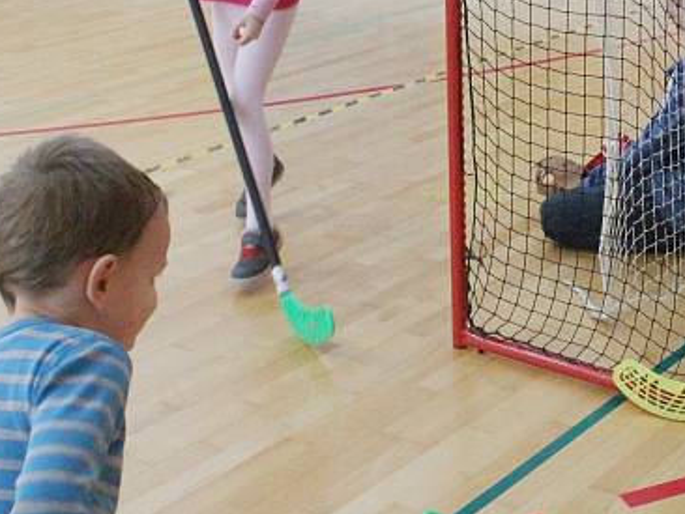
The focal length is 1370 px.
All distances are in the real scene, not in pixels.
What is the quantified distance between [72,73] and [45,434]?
5.00 m

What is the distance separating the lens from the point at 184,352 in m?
3.16

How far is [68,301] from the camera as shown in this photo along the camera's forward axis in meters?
1.26

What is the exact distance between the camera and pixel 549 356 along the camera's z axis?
9.66ft

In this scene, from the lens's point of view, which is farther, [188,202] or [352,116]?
[352,116]

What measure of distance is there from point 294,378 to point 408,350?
0.28 m

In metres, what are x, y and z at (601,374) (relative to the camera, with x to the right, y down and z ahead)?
(0.54, 0.25, 2.82)

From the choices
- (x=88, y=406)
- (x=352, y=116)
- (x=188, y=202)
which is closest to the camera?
(x=88, y=406)

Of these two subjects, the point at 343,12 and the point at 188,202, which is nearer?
the point at 188,202

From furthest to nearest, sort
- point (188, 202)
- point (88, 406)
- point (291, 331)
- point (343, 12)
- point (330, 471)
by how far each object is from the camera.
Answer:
point (343, 12) > point (188, 202) > point (291, 331) > point (330, 471) > point (88, 406)

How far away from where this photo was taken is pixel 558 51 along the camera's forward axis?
5773mm

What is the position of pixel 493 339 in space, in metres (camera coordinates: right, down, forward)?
(0.34, 0.18, 3.06)

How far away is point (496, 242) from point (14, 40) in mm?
3768

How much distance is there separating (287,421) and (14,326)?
1.59 meters

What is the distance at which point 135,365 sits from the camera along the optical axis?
10.2 feet

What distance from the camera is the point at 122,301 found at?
1.29m

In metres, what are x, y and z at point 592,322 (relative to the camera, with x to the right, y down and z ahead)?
(0.59, 0.15, 3.18)

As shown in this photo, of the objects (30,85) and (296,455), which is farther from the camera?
(30,85)

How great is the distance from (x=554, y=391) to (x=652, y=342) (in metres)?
0.34

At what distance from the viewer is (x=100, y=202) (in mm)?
1254

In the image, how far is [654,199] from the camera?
127 inches

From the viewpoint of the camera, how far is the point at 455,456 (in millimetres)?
2609

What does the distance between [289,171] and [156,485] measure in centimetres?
199
